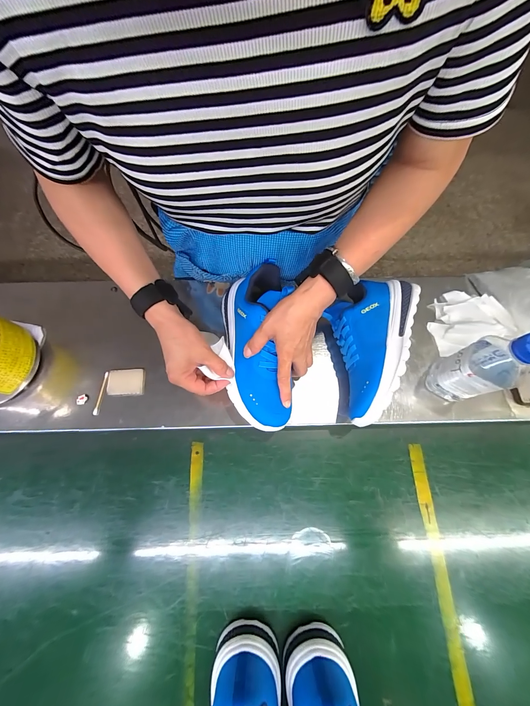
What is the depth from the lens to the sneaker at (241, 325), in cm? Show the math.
Opposite edges: (266, 262), (265, 431)
True size parallel to the image plane ~ 23.9 cm
Size in pixels = sqrt((266 - 265)**2 + (431 - 262)**2) = 169 px
Focal length ~ 260 px
Depth = focal length * true size / size in pixels = 260 * 23.9 / 169 = 36.8 cm
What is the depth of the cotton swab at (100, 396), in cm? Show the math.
Opposite edges: (108, 371), (94, 416)
True size parallel to the image plane ~ 7.4 cm
Size in pixels = sqrt((108 - 94)**2 + (416 - 371)**2) = 47 px
Depth = focal length * true size / size in pixels = 260 * 7.4 / 47 = 40.9 cm
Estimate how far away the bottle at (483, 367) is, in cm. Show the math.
Opposite edges: (424, 380), (529, 355)
True size parallel to the image plane ~ 14.7 cm
Size in pixels = sqrt((529 - 424)**2 + (380 - 355)**2) = 108 px
Depth = focal length * true size / size in pixels = 260 * 14.7 / 108 = 35.4 cm
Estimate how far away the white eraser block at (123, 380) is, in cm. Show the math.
Opposite edges: (107, 382), (144, 382)
True size parallel to the image plane ~ 6.1 cm
Size in pixels = 144 - 107 = 37 px
Depth = focal length * true size / size in pixels = 260 * 6.1 / 37 = 42.9 cm
